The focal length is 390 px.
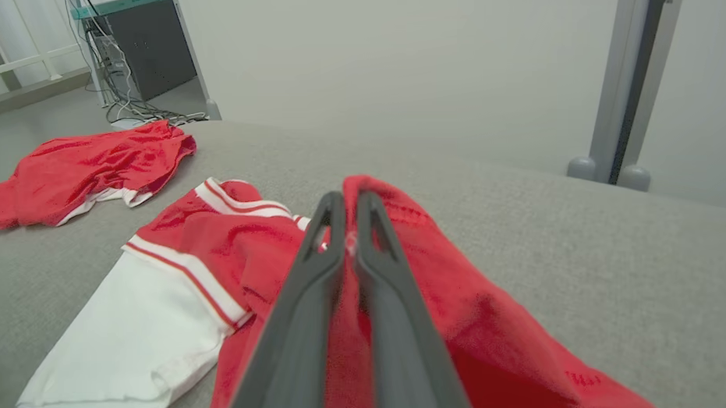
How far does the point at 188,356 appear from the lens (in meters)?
0.219

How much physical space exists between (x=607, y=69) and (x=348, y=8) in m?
0.434

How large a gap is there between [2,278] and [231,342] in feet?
0.849

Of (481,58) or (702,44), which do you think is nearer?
(702,44)

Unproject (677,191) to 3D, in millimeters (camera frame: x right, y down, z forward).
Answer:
(448, -18, 540)

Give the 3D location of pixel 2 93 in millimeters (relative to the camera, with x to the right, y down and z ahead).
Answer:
(-2153, -658, 2123)

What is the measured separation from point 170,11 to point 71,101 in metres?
0.856

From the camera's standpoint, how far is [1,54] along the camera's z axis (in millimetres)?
2068

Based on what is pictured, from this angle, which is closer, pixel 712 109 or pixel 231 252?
pixel 231 252

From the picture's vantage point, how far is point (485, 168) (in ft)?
1.252

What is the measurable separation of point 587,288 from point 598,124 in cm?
42.0

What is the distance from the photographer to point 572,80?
1.773 feet

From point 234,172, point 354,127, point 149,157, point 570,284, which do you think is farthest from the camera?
point 354,127

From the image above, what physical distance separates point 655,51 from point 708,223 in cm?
30.4

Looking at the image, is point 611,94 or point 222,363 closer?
point 222,363

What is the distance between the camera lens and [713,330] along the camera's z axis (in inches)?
7.87

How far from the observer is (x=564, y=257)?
256 mm

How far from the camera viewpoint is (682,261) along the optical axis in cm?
24.4

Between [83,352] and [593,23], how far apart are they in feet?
2.096

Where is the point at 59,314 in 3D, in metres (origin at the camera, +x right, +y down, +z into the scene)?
(-0.223, 0.082, 0.273)

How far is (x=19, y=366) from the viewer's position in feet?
0.798

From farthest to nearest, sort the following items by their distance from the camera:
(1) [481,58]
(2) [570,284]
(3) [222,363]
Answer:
(1) [481,58]
(2) [570,284]
(3) [222,363]

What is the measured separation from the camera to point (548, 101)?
57.3 cm
